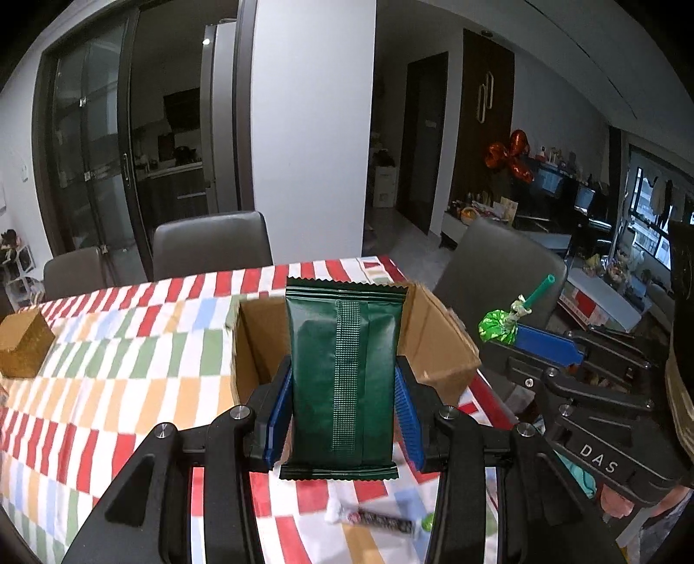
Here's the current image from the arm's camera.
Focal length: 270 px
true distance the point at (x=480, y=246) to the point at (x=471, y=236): 48mm
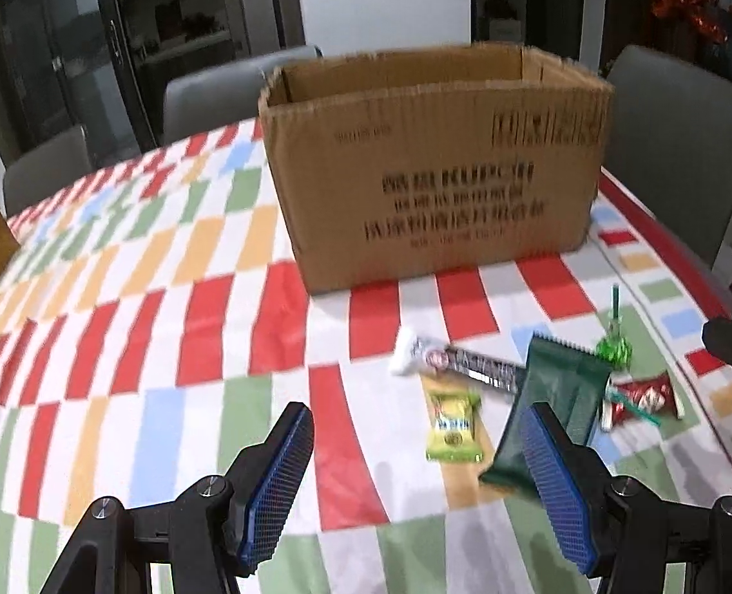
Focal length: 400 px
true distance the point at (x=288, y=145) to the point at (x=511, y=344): 191mm
